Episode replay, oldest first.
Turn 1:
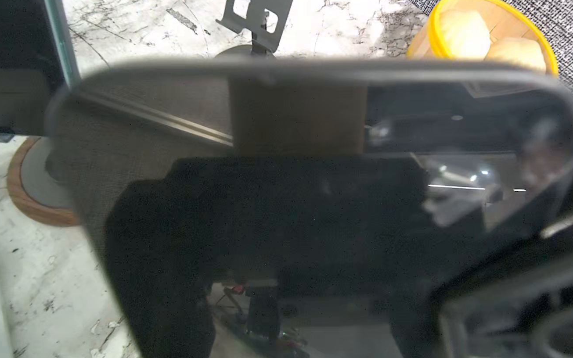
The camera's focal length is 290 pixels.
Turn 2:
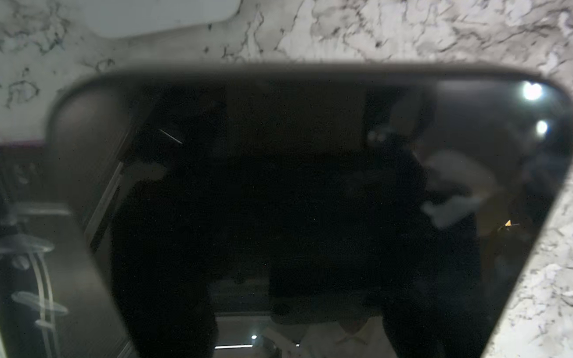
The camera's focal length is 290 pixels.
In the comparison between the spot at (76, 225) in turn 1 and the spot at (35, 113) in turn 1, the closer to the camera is the spot at (35, 113) in turn 1.
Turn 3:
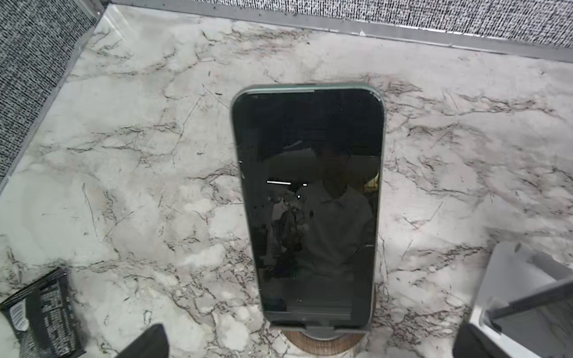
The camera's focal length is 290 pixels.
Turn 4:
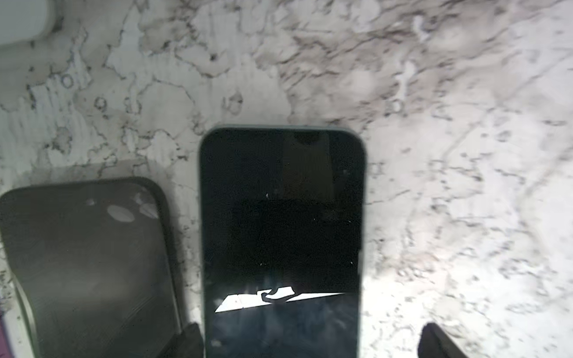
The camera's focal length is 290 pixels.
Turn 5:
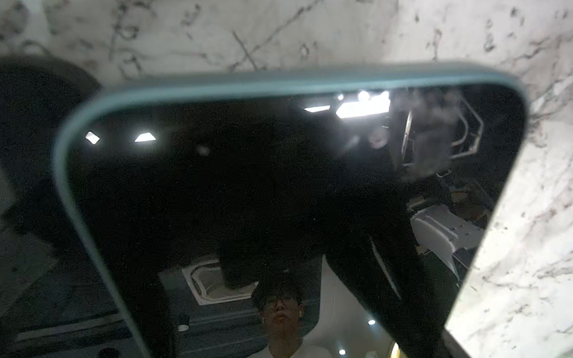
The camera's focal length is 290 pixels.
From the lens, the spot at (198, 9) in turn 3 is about 42.9 centimetres away.
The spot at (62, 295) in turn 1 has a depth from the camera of 23.2 centimetres.
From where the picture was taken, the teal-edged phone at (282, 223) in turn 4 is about 12.7 centimetres away.
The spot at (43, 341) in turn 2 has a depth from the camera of 15.0 centimetres.
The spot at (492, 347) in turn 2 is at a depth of 15.2 centimetres.
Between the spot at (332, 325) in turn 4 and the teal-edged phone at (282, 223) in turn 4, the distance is 5.0 centimetres.
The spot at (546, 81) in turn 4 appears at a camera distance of 11.5 centimetres.
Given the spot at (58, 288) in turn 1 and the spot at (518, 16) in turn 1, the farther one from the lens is the spot at (518, 16) in turn 1.
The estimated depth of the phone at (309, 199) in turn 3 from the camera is 15.1 centimetres.
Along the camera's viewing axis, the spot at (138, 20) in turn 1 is 33.6 centimetres out.
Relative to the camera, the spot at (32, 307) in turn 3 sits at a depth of 27.6 centimetres.
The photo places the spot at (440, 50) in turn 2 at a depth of 12.8 centimetres.
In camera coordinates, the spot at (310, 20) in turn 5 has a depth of 7.3 centimetres.
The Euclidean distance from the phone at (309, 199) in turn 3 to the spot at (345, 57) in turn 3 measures 25.9 centimetres.
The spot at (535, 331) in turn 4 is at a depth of 13.4 centimetres.
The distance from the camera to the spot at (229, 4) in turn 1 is 27.3 centimetres.
